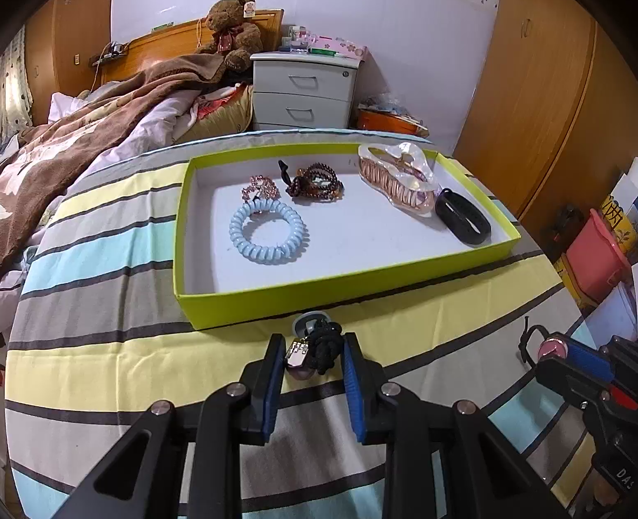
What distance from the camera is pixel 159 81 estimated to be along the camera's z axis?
619 mm

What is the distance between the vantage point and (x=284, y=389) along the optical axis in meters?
0.117

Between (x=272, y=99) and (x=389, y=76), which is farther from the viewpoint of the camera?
(x=389, y=76)

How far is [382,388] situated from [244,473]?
8.1 centimetres

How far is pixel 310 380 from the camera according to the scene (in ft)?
0.399

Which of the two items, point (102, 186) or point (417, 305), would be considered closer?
point (417, 305)

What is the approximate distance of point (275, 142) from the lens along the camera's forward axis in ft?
0.960

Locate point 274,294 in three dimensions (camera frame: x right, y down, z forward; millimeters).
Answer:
(-22, 17, 121)

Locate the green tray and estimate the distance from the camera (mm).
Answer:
(274, 299), 125 mm

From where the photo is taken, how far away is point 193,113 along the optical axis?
653mm

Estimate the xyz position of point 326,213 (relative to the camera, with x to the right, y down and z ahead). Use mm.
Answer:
(6, -38, 206)

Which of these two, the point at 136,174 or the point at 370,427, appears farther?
the point at 136,174

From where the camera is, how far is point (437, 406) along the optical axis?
69 mm

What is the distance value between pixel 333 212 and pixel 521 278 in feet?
0.657

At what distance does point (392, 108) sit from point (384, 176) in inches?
44.79

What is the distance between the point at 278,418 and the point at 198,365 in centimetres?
5.1

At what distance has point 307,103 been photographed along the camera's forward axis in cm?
84.2

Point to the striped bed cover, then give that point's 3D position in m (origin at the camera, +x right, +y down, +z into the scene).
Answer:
[109, 280], at (-0.154, 0.013, 0.139)

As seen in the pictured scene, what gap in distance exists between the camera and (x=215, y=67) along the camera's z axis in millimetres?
771
